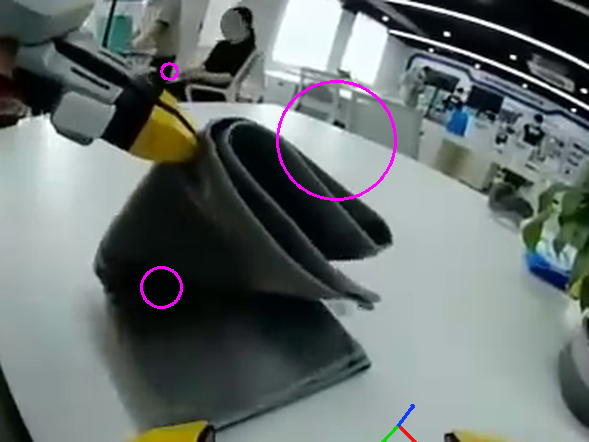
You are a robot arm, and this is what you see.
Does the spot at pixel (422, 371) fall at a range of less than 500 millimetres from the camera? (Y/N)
Y.
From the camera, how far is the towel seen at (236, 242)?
About 222 millimetres.
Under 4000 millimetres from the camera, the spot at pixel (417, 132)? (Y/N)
Y.
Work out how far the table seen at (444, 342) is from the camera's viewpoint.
The table seen at (444, 342) sits about 324 millimetres away.
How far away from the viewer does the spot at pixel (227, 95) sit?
The spot at pixel (227, 95) sits about 2352 millimetres away.
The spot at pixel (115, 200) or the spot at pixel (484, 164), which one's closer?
The nearer one is the spot at pixel (115, 200).
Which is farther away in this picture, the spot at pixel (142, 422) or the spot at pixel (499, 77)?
The more distant is the spot at pixel (499, 77).
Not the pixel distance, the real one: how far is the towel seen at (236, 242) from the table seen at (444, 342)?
That's roughly 243 millimetres.
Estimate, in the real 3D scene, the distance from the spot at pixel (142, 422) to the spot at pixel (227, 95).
~2424 millimetres
